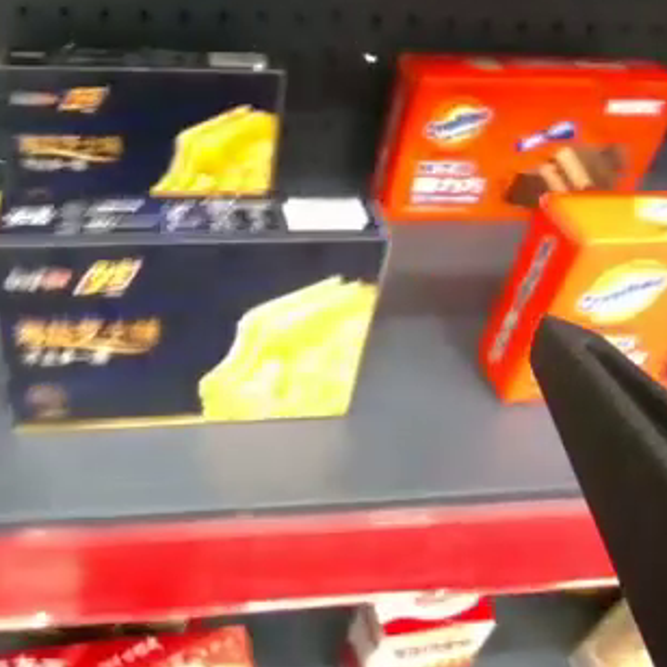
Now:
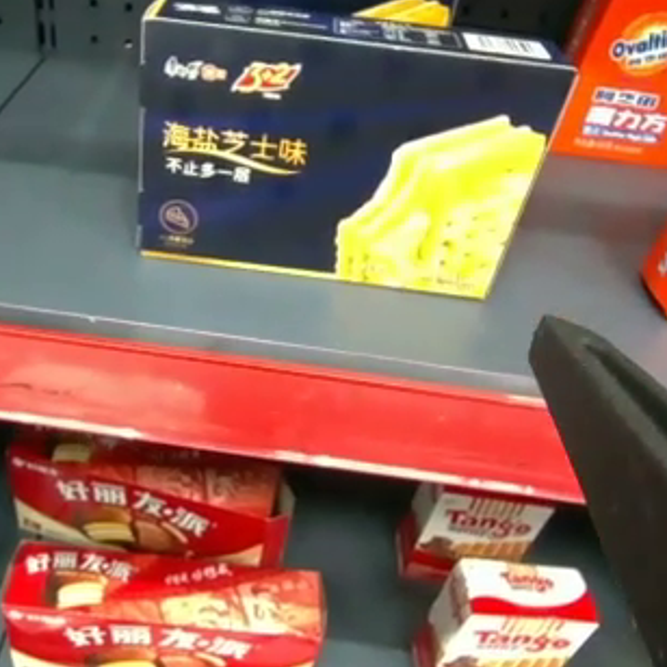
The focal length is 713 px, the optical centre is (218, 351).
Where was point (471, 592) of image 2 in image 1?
[381, 617]
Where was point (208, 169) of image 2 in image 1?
[66, 358]
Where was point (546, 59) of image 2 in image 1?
[362, 229]
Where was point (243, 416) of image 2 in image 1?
[140, 585]
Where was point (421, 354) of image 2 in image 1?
[293, 491]
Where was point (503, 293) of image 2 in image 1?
[363, 398]
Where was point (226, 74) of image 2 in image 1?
[66, 282]
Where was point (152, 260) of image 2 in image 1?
[28, 437]
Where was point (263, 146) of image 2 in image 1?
[114, 333]
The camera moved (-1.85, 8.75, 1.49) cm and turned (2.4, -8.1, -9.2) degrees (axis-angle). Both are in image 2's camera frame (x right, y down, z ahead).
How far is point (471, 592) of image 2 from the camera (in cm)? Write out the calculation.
Same point in image 1: (381, 617)
Lens distortion: small
With the camera's turn undone = (381, 617) rotated by (-2.4, 8.1, 9.2) degrees = (444, 695)
Parallax in y = 695 - 592 = 103 px
Pixels from centre = 695 - 351 = 344 px
Depth = (focal length × move down - pixels from centre × move ahead) / parallax = (713 × 8.75 - 344 × 1.49) / 103 = (6238.75 - 512.56) / 103 = 5726.19 / 103 = 55.6 cm
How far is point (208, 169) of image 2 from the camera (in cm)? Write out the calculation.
Same point in image 1: (66, 358)
Lens distortion: small
With the camera's turn undone = (66, 358) rotated by (-2.4, 8.1, 9.2) degrees = (167, 371)
Parallax in y = 371 - 169 = 202 px
Pixels from centre = 371 - 351 = 20 px
Depth = (focal length × move down - pixels from centre × move ahead) / parallax = (713 × 8.75 - 20 × 1.49) / 202 = (6238.75 - 29.8) / 202 = 6208.95 / 202 = 30.7 cm
